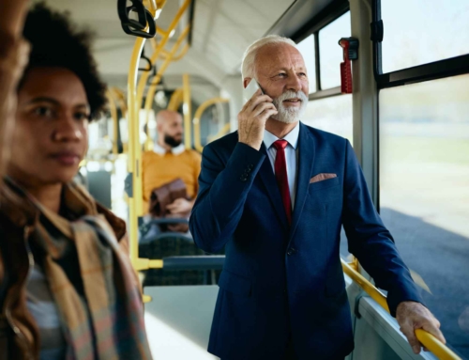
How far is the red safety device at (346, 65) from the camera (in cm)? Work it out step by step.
Endpoints: (348, 37), (348, 93)
Actual span: about 27.6 cm
Apparent span = 93 - 37 = 56 px
Focal length: about 460 px
Depth = focal length * actual span / apparent span = 460 * 27.6 / 56 = 226.7 cm
